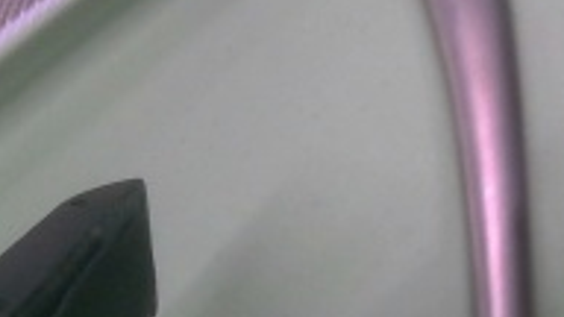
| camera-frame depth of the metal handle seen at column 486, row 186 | 126 mm. |
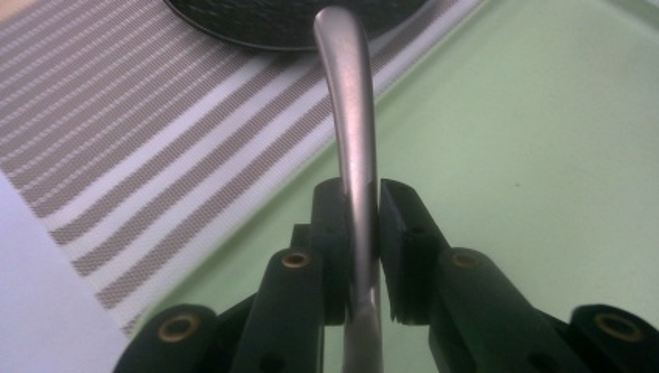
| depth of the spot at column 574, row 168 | 199 mm. |
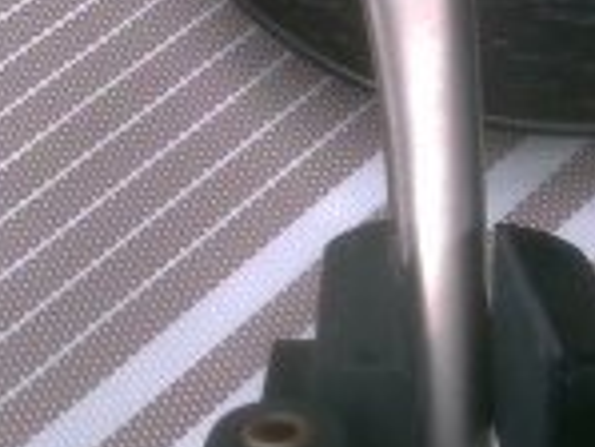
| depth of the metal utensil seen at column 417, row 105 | 95 mm. |
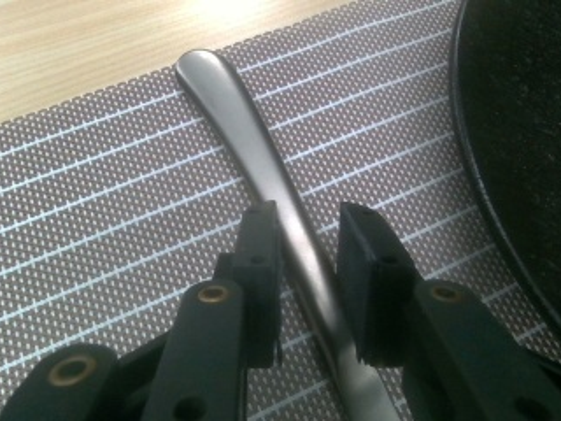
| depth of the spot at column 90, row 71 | 154 mm. |
